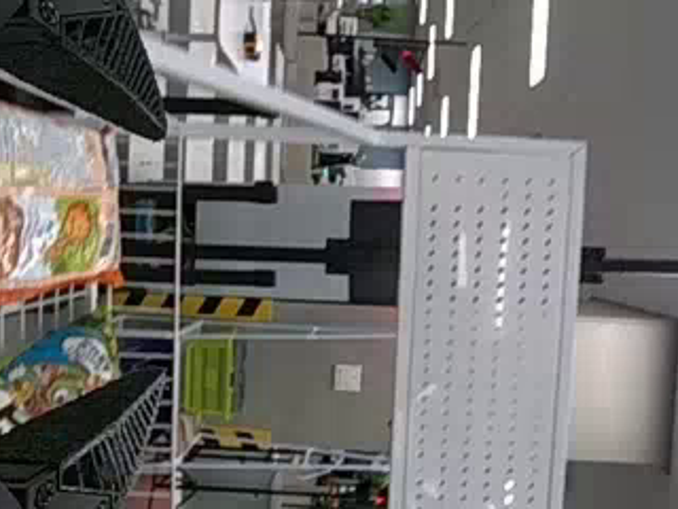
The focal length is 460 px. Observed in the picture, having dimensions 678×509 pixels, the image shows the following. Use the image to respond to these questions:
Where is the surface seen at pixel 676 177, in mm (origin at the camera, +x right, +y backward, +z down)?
(1687, -2235, -387)

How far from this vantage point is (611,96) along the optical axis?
2.866 metres

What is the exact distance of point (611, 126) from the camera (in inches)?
111.45

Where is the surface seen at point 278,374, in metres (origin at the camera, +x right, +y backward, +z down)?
(-0.290, -2.219, 0.577)

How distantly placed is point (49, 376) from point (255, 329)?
179.7 cm

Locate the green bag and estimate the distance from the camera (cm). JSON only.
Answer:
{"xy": [56, 372], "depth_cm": 38.9}

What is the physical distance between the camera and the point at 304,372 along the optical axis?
2.212 metres

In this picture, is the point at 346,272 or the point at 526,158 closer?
the point at 526,158

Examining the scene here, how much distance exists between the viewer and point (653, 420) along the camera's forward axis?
2120mm

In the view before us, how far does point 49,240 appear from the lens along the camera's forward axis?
1.174ft

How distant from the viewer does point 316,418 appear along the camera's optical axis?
2.213 metres

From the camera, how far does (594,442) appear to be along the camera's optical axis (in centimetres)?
214.0

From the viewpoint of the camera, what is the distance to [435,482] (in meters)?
0.510

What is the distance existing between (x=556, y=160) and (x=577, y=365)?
198.4 centimetres

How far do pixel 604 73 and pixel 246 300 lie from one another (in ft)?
8.911

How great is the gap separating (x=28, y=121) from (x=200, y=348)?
167.3 cm

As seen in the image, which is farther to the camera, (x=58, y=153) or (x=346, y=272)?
(x=346, y=272)

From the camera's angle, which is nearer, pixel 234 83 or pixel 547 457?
pixel 234 83
